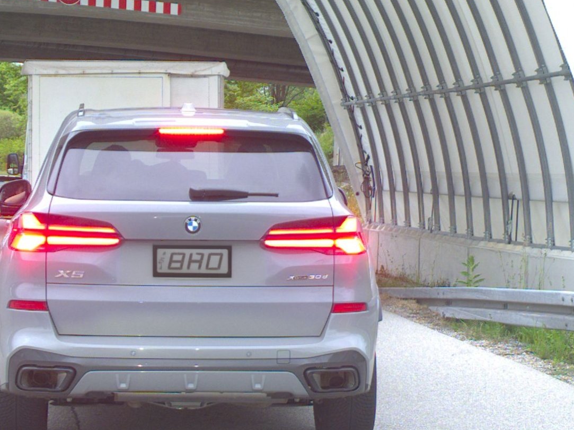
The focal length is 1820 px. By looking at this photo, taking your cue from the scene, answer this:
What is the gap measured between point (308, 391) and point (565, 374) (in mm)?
5023

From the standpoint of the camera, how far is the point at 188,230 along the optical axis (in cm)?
851

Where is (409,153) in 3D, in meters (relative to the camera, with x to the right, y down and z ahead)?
(1.70, -0.84, 25.19)

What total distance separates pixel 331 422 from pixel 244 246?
5.42ft

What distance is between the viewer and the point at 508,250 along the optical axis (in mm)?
20162

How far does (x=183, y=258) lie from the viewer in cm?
858

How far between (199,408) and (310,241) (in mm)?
1021

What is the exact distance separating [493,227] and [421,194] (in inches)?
93.0

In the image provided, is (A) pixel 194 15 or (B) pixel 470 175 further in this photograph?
(A) pixel 194 15

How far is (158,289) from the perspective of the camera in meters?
8.55

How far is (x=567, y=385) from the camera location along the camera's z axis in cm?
1230

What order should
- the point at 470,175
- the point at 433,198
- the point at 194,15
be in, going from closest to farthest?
the point at 470,175 < the point at 433,198 < the point at 194,15

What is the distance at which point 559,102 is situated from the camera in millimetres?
18778

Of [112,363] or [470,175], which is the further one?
[470,175]

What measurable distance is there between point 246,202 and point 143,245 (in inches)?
20.6

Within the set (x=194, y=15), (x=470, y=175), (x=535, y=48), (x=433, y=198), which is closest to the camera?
(x=535, y=48)

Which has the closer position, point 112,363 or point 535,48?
point 112,363

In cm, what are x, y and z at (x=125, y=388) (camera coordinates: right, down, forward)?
(-75, 80, 846)

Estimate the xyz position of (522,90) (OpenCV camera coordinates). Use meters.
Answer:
(2.56, -1.34, 19.68)

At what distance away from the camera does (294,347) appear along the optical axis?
8.62 m

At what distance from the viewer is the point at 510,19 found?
62.9ft

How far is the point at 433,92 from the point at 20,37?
78.0 ft

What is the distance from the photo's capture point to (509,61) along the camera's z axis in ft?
64.5
